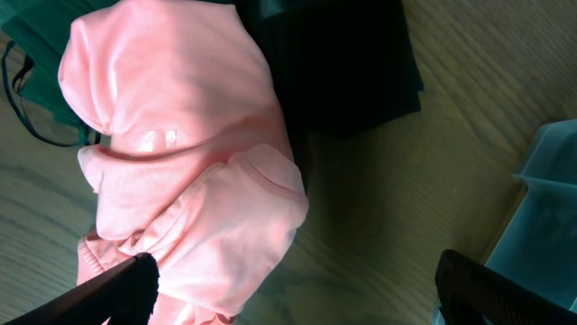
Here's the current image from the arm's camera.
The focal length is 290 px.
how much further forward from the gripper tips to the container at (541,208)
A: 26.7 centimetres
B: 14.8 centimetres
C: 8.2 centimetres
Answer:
B
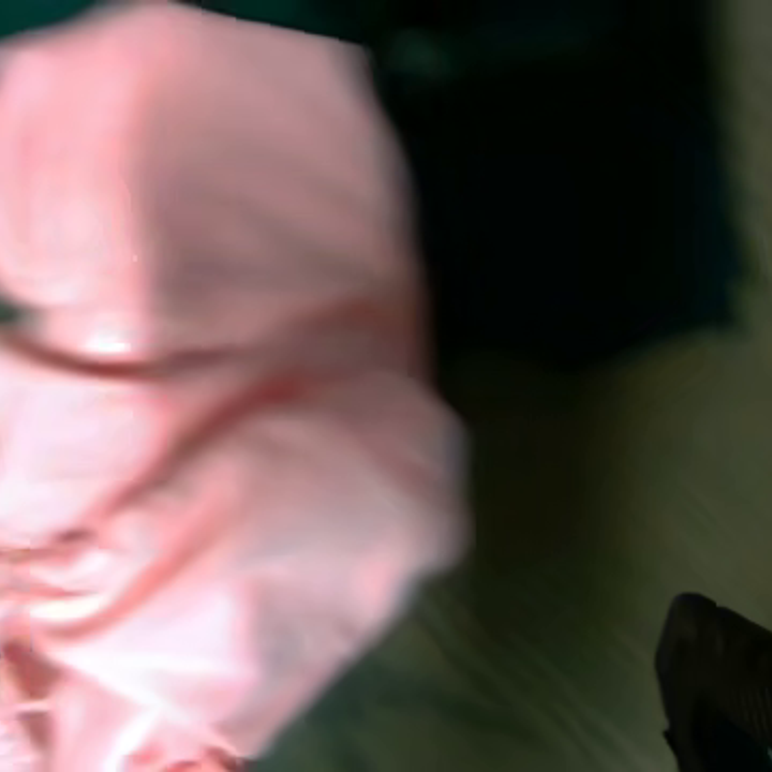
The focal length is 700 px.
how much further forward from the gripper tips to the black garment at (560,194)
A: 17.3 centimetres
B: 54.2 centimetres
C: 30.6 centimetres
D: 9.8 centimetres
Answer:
A
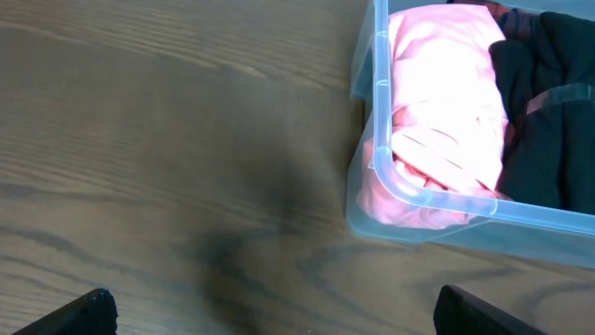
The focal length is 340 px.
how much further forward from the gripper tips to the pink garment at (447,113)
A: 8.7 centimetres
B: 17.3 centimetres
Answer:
B
